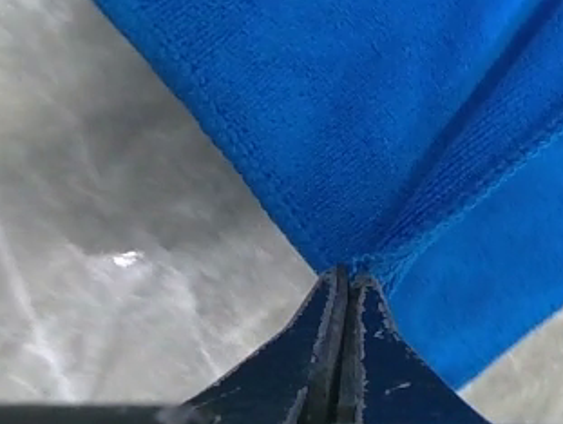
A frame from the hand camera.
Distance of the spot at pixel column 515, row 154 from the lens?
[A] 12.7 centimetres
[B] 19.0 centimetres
B
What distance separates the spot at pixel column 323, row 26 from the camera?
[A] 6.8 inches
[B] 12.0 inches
A
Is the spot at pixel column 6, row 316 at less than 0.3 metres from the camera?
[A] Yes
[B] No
A
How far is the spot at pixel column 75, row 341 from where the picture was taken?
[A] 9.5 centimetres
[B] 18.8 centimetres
B
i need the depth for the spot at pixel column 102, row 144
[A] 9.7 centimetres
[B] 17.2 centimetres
B
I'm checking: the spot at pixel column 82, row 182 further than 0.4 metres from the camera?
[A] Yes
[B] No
B
